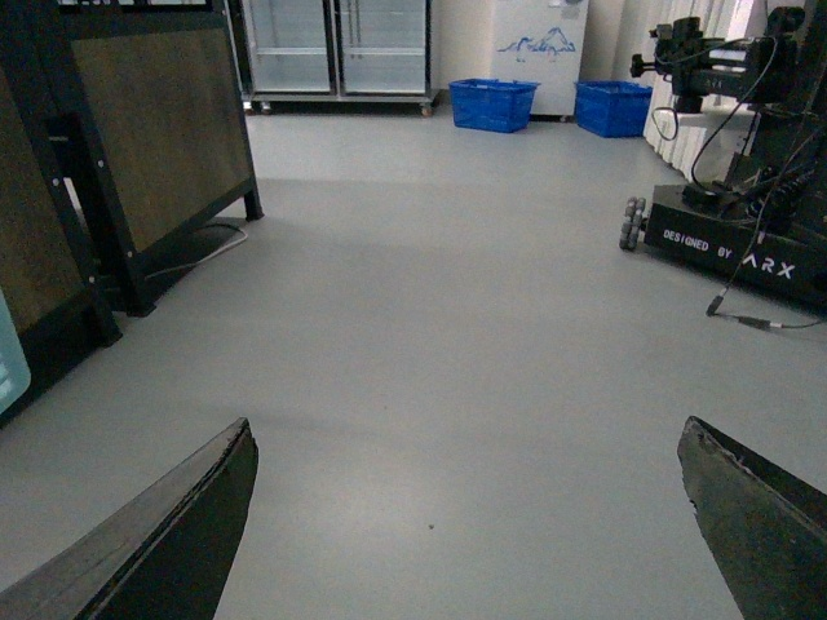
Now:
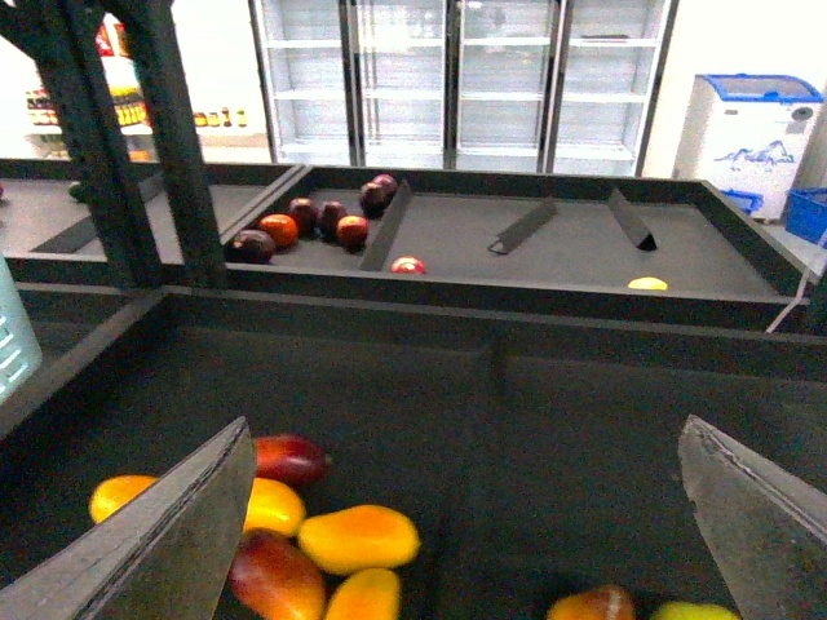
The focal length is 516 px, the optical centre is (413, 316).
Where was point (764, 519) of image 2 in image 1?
on the gripper
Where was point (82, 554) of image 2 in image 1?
on the gripper
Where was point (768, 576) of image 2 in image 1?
on the gripper
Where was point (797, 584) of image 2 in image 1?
on the gripper
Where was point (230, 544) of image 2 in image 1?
on the gripper
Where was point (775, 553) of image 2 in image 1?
on the gripper
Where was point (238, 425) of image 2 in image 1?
on the gripper
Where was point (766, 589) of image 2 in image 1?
on the gripper
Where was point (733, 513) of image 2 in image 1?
on the gripper
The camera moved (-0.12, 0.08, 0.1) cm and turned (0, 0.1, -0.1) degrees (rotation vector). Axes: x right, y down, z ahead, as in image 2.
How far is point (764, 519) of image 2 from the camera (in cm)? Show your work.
Match in image 1: it moves with the camera, so can't triangulate
Depth ≈ 7.8 cm
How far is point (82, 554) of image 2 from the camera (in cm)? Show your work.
Match in image 1: it moves with the camera, so can't triangulate
Depth ≈ 6.5 cm
